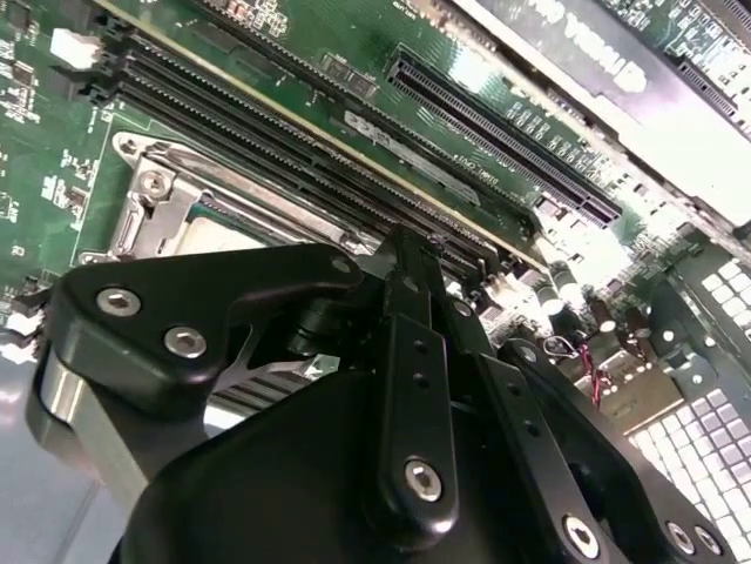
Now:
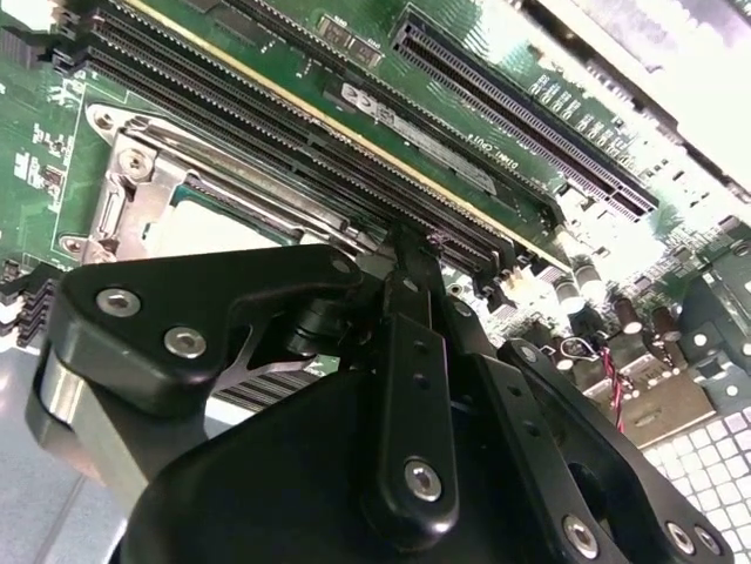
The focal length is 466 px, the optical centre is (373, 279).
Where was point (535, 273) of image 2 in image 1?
[518, 276]
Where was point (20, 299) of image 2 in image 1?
[40, 311]
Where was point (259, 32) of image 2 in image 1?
[273, 68]
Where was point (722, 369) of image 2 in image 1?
[687, 359]
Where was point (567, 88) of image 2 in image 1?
[538, 113]
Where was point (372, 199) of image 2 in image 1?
[369, 213]
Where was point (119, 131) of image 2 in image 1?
[141, 155]
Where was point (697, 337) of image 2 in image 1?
[666, 334]
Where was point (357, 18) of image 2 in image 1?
[355, 55]
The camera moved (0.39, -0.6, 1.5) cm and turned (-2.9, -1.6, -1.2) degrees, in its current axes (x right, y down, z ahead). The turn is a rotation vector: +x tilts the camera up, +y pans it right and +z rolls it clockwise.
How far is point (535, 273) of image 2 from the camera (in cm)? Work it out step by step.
In image 1: (518, 276)
Lens distortion: small
Without the rotation = (518, 276) rotated by (2.9, 1.6, 1.2) degrees = (533, 255)
Shift in y = 255 - 273 = -18 px
Pixels from centre = 255 - 279 = -24 px
Depth = (focal length * move down - pixels from centre * move ahead) / shift = (466 * (-0.6) - (-24) * 1.5) / (-18) = (-279.6 - (-36)) / (-18) = -243.6 / (-18) = 13.5 cm
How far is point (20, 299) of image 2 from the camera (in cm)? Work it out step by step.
In image 1: (40, 311)
Lens distortion: small
Without the rotation = (40, 311) rotated by (2.9, 1.6, 1.2) degrees = (60, 280)
Shift in x = 60 - 20 = 40 px
Pixels from centre = 60 - 373 = -313 px
Depth = (focal length * move right - pixels from centre * move ahead) / shift = (466 * 0.39 - (-313) * 1.5) / 40 = (181.74 - (-469.5)) / 40 = 651.24 / 40 = 16.3 cm
